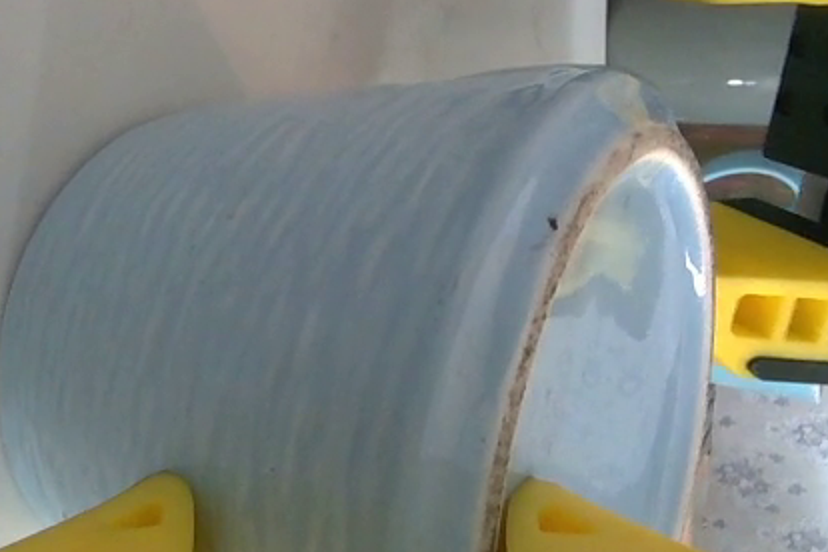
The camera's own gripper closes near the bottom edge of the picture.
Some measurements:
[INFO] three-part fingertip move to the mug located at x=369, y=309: right by 0.2 centimetres, up by 3.0 centimetres and forward by 0.1 centimetres
